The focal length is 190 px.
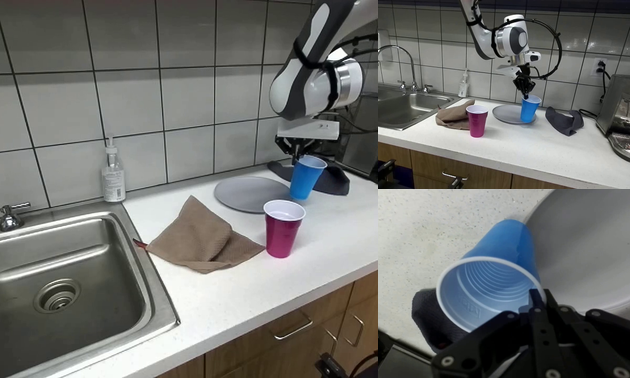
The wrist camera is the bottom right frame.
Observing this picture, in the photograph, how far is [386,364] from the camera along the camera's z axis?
1.360ft

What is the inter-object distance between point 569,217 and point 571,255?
64mm

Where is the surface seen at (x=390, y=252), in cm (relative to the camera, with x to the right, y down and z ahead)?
(-18.3, -5.0, 30.9)

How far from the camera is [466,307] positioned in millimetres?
192

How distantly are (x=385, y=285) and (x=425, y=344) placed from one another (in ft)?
0.64

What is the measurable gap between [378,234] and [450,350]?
277mm

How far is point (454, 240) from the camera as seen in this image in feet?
0.97

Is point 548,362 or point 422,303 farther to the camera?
point 422,303

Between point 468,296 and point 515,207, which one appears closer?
point 468,296

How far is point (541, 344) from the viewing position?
0.282 ft

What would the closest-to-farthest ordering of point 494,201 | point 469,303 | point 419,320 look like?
1. point 469,303
2. point 494,201
3. point 419,320

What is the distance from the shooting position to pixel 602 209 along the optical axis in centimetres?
25.8

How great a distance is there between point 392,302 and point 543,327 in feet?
1.24

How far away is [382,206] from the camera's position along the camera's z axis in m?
0.26

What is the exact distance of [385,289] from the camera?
0.36 metres

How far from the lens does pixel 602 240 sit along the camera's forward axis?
0.29m

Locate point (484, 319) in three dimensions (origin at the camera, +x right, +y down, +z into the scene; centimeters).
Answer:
(-2.0, 3.7, 19.7)

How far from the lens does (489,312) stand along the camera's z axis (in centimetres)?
20.2

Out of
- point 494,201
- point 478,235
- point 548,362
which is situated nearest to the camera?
point 548,362

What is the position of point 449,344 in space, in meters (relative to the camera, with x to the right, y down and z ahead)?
(-0.112, 0.125, 0.395)

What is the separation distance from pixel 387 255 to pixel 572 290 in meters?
0.32

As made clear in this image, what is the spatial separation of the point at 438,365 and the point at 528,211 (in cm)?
23.4

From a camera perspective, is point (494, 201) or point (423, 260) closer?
point (494, 201)
